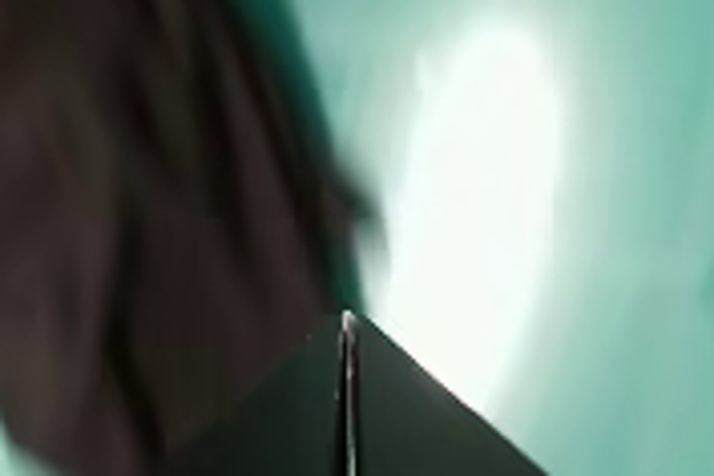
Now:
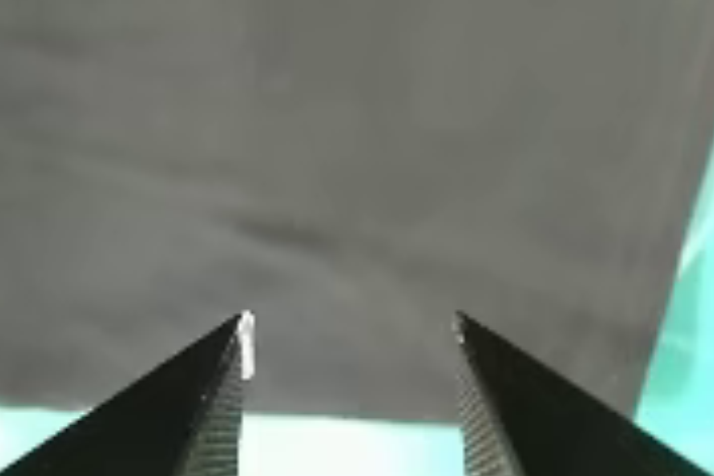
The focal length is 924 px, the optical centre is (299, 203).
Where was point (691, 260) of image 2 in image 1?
out of view
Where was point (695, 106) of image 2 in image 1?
out of view
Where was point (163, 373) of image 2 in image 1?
on the gripper
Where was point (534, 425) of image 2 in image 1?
on the gripper
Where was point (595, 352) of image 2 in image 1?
out of view
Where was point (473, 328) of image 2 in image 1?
on the gripper
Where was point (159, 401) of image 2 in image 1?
on the gripper
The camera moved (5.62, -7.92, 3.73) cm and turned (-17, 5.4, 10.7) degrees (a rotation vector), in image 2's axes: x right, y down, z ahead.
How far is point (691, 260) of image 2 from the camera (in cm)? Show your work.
Match in image 1: out of view, so can't triangulate
Depth ≈ 27.7 cm
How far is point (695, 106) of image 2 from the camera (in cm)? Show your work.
Match in image 1: out of view, so can't triangulate
Depth ≈ 26.1 cm
